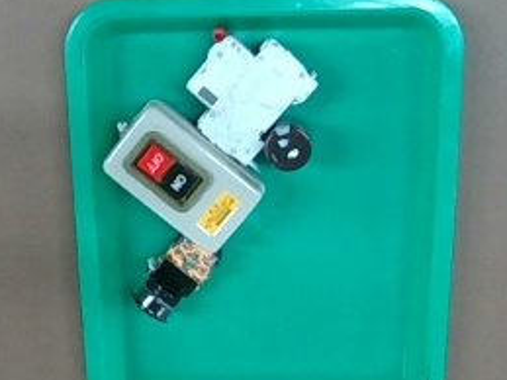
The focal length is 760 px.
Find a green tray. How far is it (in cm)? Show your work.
Pixel: (394, 228)
Opposite edges: (75, 220), (455, 220)
Span in the image = 455 - 75 = 380 px
Real span ≈ 26.4 cm
Distance from the camera = focal length × real span / span in the image = 760 × 26.4 / 380 = 52.8 cm
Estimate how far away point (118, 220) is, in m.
0.558
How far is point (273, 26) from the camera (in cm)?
51.6
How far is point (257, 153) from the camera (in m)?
0.507
